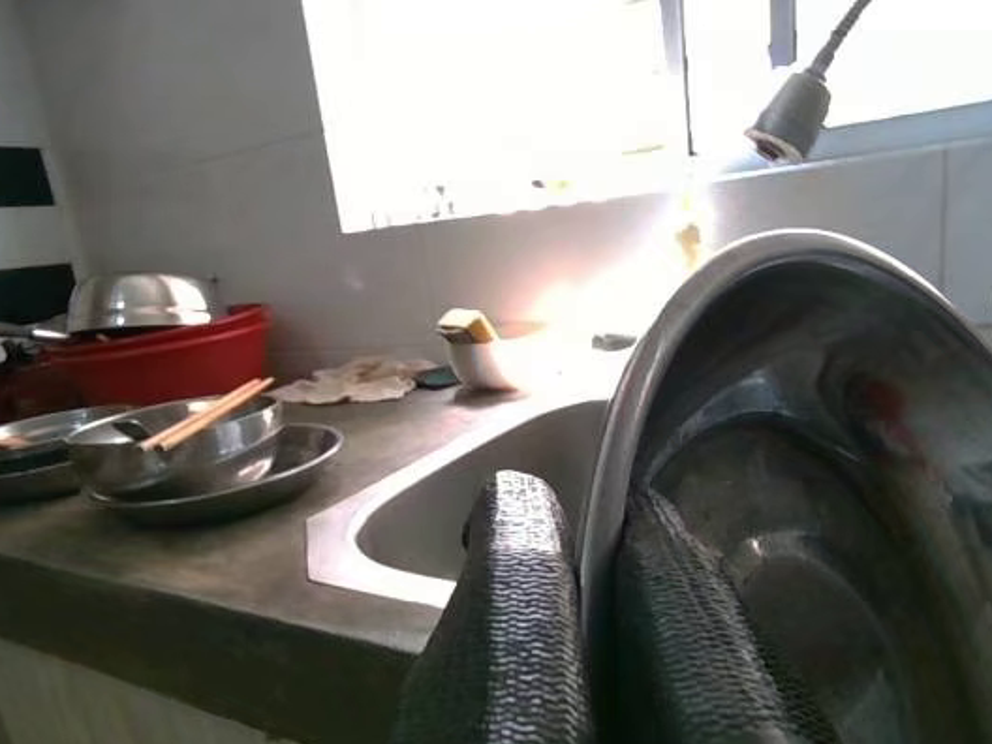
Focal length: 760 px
Input: Along whichever side is longest, how long is the shiny steel bowl located at (128, 299) (meters)?
Output: 0.167 metres
